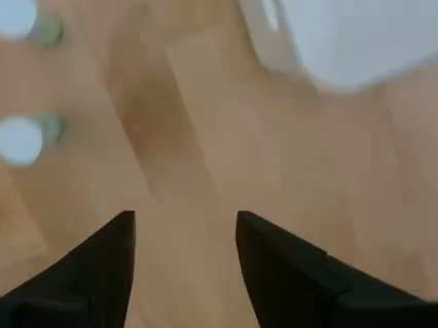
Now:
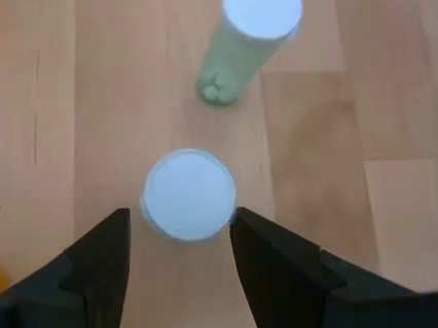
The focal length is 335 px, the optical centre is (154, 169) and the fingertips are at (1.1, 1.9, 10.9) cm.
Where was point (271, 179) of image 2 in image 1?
[106, 84]
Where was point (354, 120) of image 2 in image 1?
[151, 17]
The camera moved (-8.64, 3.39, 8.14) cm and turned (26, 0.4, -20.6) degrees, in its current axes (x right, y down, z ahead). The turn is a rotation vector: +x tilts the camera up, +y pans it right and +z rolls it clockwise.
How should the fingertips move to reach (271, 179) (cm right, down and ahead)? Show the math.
In image 1: (106, 84)
Lens distortion: small
With the camera's turn undone = (106, 84) rotated by (-26, -0.4, 20.6) degrees = (110, 224)
Parallax in x = 110 − 271 = -161 px
Pixels from centre = 110 − 154 = -44 px
Depth = (focal length × move right − pixels from centre × move ahead) / parallax = (335 × (-8.64) − (-44) × 8.14) / (-161) = (-2894.4 − (-358.16)) / (-161) = -2536.24 / (-161) = 15.8 cm
Right of the camera = (x − centre x) × depth / focal length = (271 − 154) × 15.8 / 335 = 5.5 cm
Down from the camera = (y − centre y) × depth / focal length = (179 − 169) × 15.8 / 335 = 0.5 cm
From the fingertips = (right, down, depth) − fingertips = (5.5, 0.5, 15.8) − (1.1, 1.9, 10.9) = (4.4, -1.4, 4.9) cm
Between the fingers? no
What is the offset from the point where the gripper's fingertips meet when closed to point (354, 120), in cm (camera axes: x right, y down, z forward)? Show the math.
In image 1: (151, 17)
Lens distortion: small
With the camera's turn undone = (151, 17) rotated by (-26, -0.4, 20.6) degrees = (172, 183)
Parallax in x = 172 − 354 = -182 px
Pixels from centre = 172 − 154 = 18 px
Depth = (focal length × move right − pixels from centre × move ahead) / parallax = (335 × (-8.64) − 18 × 8.14) / (-182) = (-2894.4 − 146.52) / (-182) = -3040.92 / (-182) = 16.7 cm
Right of the camera = (x − centre x) × depth / focal length = (354 − 154) × 16.7 / 335 = 10.0 cm
Down from the camera = (y − centre y) × depth / focal length = (120 − 169) × 16.7 / 335 = -2.4 cm
From the fingertips = (right, down, depth) − fingertips = (10.0, -2.4, 16.7) − (1.1, 1.9, 10.9) = (8.9, -4.3, 5.8) cm
Between the fingers? no
